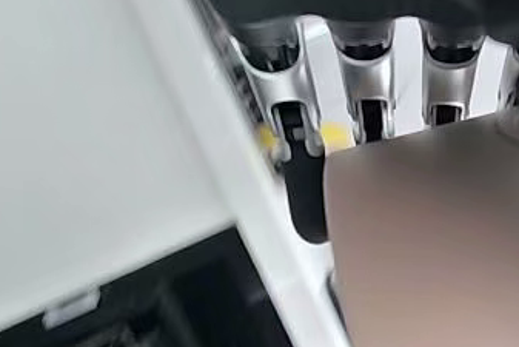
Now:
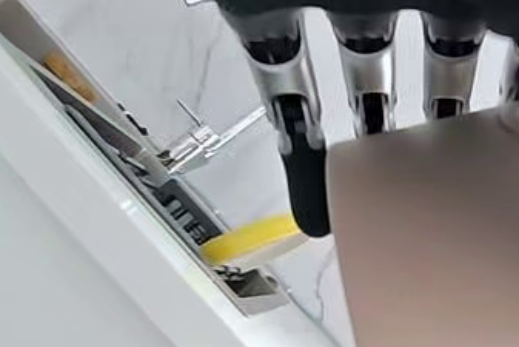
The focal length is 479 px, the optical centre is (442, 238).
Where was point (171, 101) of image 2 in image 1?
out of view
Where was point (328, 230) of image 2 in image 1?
on the gripper
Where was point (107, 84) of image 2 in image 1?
out of view
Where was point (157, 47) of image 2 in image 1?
out of view
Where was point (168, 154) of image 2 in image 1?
hidden
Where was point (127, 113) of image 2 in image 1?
out of view
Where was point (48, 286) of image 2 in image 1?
[143, 126]
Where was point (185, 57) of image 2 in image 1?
out of view
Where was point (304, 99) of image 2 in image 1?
on the gripper
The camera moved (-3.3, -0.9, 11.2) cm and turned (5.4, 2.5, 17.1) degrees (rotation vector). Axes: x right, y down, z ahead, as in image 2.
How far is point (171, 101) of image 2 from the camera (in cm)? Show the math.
Same point in image 1: out of view, so can't triangulate
Depth ≈ 93.8 cm
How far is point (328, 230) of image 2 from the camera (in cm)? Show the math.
Same point in image 1: it moves with the camera, so can't triangulate
Depth ≈ 13.5 cm
